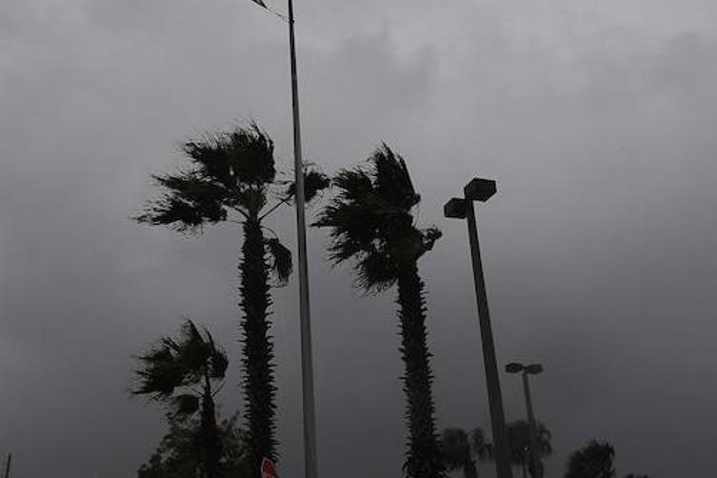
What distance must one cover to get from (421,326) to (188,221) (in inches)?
234

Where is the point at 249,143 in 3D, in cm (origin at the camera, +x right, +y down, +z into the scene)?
(-245, -214, 1741)

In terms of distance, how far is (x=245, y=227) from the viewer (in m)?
17.5

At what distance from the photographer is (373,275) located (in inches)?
698

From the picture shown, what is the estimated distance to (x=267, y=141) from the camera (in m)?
17.8

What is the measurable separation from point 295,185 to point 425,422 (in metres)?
5.23

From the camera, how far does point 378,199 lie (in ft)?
53.7

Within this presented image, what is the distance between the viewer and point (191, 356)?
16793 millimetres

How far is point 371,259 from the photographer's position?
58.0 ft

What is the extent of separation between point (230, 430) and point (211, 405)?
20.9m

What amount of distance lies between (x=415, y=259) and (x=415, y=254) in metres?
0.25

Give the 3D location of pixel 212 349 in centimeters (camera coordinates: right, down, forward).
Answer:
(-328, 248, 1739)

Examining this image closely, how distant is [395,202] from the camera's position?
57.1ft

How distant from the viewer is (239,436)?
37064mm

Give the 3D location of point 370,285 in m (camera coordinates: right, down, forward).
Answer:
(0.24, 1.04, 17.86)

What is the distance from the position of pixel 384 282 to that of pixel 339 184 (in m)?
2.43

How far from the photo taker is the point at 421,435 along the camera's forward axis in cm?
1536
